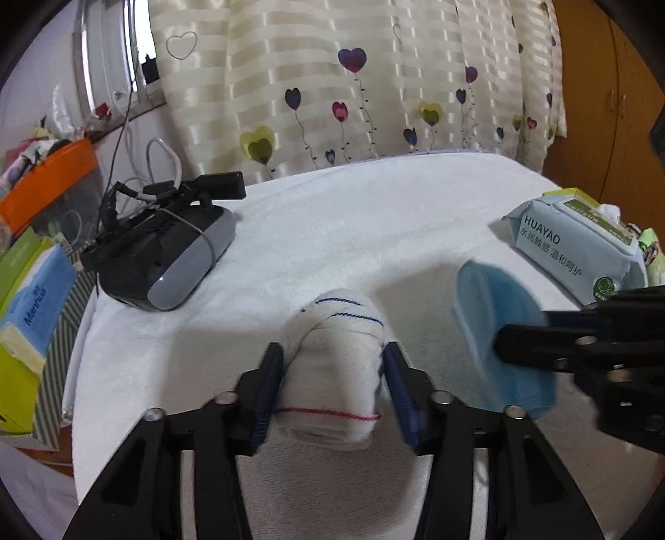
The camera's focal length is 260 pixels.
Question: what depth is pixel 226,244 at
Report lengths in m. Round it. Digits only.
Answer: 0.23

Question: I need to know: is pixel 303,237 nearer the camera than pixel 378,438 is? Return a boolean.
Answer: False

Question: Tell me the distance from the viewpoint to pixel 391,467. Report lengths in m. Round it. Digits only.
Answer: 0.10

